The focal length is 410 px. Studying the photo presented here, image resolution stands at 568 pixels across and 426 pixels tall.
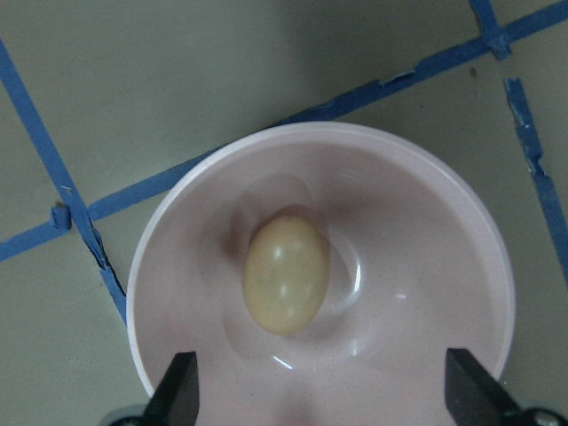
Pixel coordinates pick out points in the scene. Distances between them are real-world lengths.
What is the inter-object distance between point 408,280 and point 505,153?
8.6 cm

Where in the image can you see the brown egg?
[285, 275]

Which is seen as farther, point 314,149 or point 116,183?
point 116,183

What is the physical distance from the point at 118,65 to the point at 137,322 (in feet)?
0.43

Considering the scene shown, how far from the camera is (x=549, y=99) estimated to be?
8.48 inches

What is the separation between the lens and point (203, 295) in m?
0.20

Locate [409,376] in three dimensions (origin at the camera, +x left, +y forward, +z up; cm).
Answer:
(-5.8, 19.5, -7.8)

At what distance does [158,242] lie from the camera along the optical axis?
163 mm

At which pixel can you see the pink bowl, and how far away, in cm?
[426,231], 19.9 cm

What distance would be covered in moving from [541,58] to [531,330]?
0.15 m

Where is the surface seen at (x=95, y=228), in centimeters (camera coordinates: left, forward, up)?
(10.5, 22.4, -0.9)

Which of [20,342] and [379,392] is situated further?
[20,342]

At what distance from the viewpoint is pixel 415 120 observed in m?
0.22

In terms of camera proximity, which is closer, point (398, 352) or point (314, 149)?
point (314, 149)

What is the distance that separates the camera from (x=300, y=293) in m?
0.19

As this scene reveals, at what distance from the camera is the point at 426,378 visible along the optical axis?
190mm

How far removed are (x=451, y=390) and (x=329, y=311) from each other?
92mm

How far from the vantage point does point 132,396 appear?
9.42 inches

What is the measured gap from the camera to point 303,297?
0.19 metres
